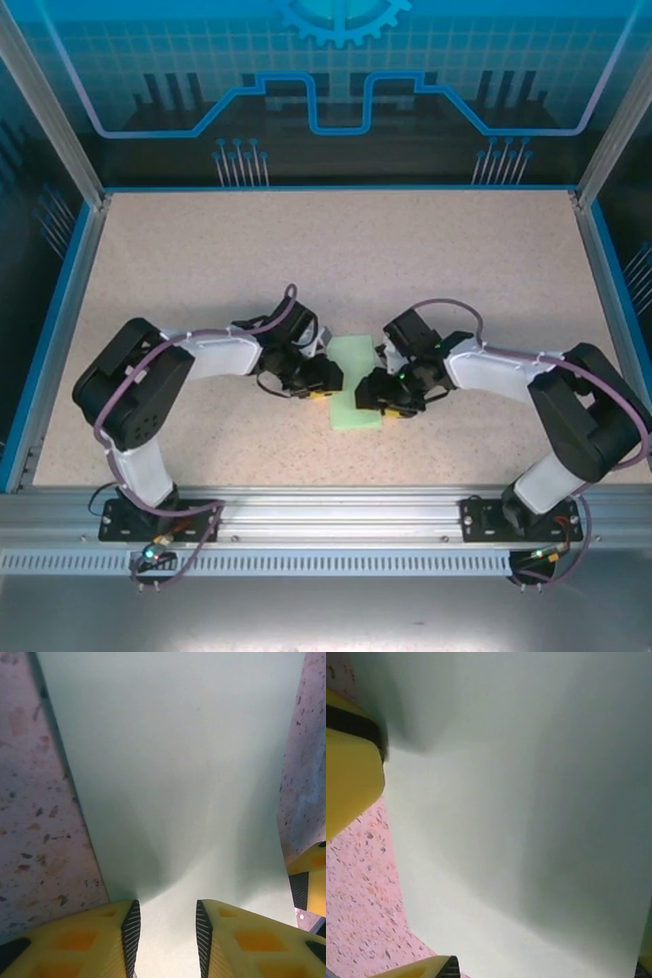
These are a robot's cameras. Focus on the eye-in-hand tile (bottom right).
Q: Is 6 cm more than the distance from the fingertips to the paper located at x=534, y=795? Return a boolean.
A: True
